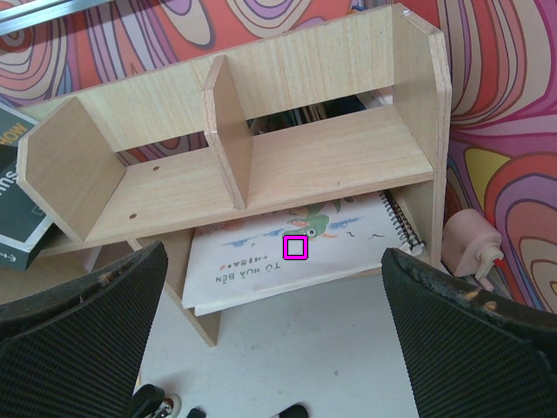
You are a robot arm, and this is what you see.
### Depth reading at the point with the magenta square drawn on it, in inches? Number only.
17.3

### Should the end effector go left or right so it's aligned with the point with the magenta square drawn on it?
right

